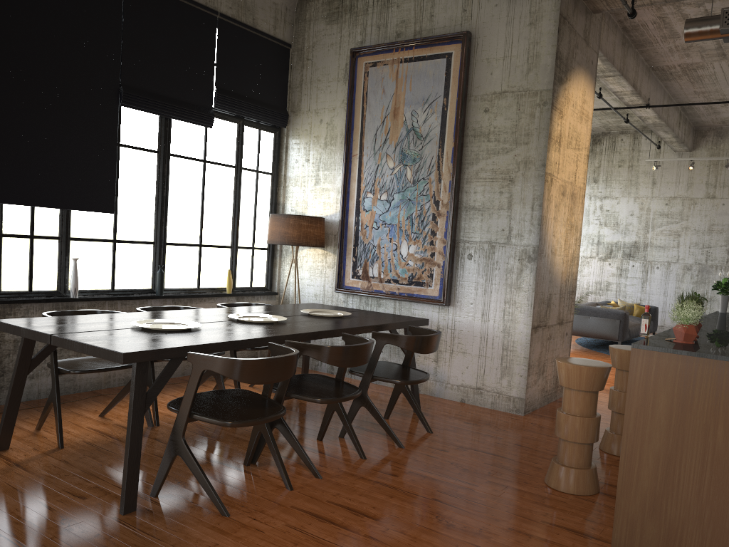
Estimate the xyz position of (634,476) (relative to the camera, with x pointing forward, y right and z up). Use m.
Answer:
(3.78, 1.62, -1.09)

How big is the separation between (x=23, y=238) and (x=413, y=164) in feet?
14.0

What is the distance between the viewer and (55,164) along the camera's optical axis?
616cm

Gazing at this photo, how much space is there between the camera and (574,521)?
4.21 metres

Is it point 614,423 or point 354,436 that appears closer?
point 354,436

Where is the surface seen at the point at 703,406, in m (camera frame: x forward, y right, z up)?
(3.56, 1.91, -0.63)

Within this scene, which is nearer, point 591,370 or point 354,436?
point 591,370

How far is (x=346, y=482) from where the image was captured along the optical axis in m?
4.62

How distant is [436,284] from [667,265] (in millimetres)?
11263

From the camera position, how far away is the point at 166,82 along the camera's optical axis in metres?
7.11

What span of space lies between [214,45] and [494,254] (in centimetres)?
417

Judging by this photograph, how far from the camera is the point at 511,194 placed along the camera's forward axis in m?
6.93

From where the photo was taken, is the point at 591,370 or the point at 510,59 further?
the point at 510,59

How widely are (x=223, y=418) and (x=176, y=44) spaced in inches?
195

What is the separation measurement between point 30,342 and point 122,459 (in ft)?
3.68

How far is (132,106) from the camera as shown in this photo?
677 cm

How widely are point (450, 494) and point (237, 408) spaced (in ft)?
5.39

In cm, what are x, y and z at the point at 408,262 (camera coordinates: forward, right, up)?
(764, 53, 38)

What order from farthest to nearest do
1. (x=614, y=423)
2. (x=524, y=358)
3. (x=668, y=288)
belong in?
(x=668, y=288) > (x=524, y=358) > (x=614, y=423)

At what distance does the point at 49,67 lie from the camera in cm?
603

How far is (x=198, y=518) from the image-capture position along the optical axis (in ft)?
12.7

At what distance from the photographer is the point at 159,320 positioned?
5.07 metres

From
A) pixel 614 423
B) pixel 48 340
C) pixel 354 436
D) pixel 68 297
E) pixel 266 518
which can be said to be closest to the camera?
pixel 266 518
